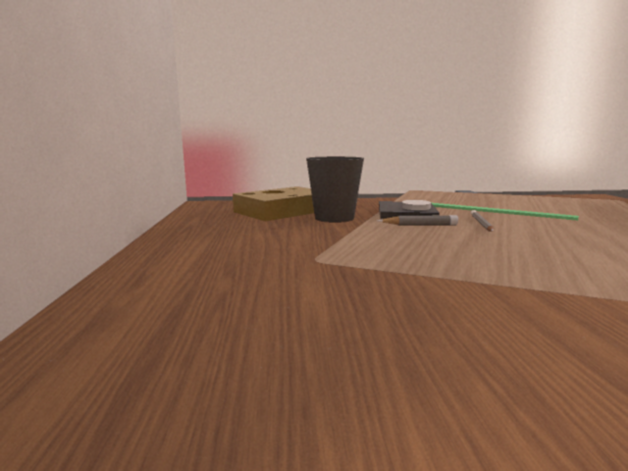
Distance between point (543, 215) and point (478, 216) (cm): 11.8
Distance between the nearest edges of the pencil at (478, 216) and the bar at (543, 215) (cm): 4.3
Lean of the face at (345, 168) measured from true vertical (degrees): 8
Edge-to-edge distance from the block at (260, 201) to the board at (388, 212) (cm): 8.0
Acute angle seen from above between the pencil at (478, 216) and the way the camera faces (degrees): 9
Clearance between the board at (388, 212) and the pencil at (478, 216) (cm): 5.3
